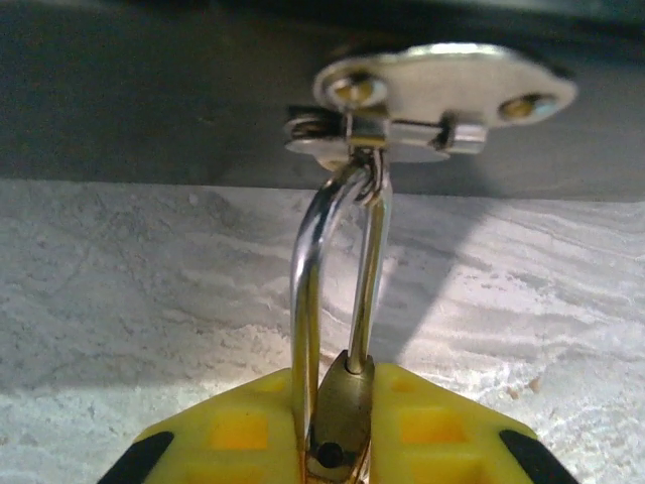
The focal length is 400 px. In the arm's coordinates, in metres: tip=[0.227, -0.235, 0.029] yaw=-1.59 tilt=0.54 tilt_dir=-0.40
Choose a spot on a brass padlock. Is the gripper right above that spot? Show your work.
Brass padlock: pixel (340, 430)
Going straight down, the gripper lands at: (333, 391)
Gap right in the image ≈ -0.002 m
Gap up in the image ≈ -0.004 m
Image right, in the arm's axes = (cos(yaw), sin(yaw)) = (cos(-1.59), sin(-1.59)) = (-0.019, -1.000)
Image up, in the arm's axes = (-sin(yaw), cos(yaw)) = (1.000, -0.019)
Move = gap right · image right + gap up · image up = -0.002 · (-0.019, -1.000) + (-0.004) · (1.000, -0.019) = (-0.004, 0.002) m
Target = tip + move = (0.227, -0.235) + (-0.004, 0.002) = (0.223, -0.233) m
Length of the move = √((-0.004)² + 0.002²) = 0.004 m
Lined up (within 0.02 m)? 0.004 < 0.02, so yes
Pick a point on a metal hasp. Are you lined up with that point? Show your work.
Metal hasp: pixel (444, 86)
Going straight down, the gripper lands at: (333, 391)
Gap right in the image ≈ 0.002 m
Gap up in the image ≈ 0.051 m
Image right, in the arm's axes = (cos(yaw), sin(yaw)) = (cos(-1.59), sin(-1.59)) = (-0.019, -1.000)
Image up, in the arm's axes = (-sin(yaw), cos(yaw)) = (1.000, -0.019)
Move = gap right · image right + gap up · image up = 0.002 · (-0.019, -1.000) + 0.051 · (1.000, -0.019) = (0.051, -0.003) m
Target = tip + move = (0.227, -0.235) + (0.051, -0.003) = (0.278, -0.238) m
Length of the move = √(0.051² + (-0.003)²) = 0.051 m
Lined up (within 0.02 m)? 0.051 ≥ 0.02, so no
